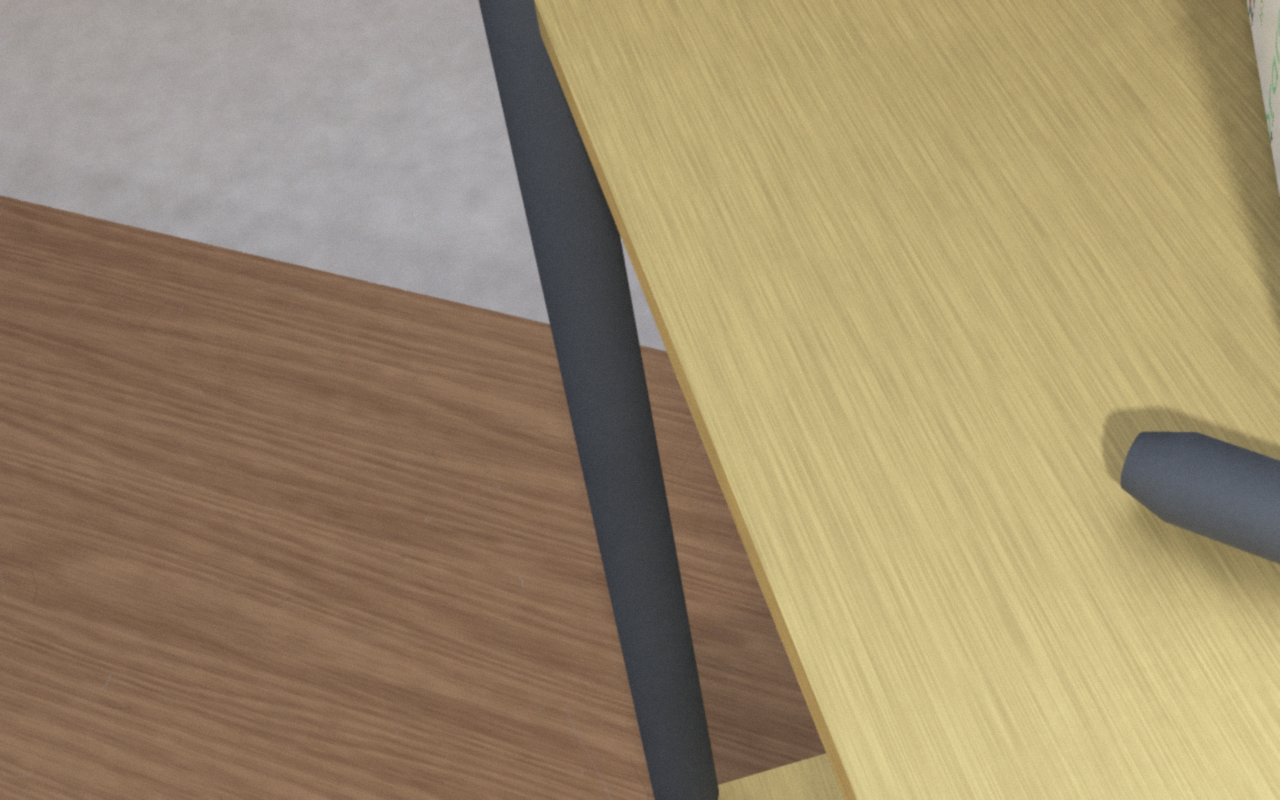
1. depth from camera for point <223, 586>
~43.5 inches
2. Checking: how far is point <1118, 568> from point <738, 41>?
~5.7 inches
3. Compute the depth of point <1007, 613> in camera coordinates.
~10.4 inches
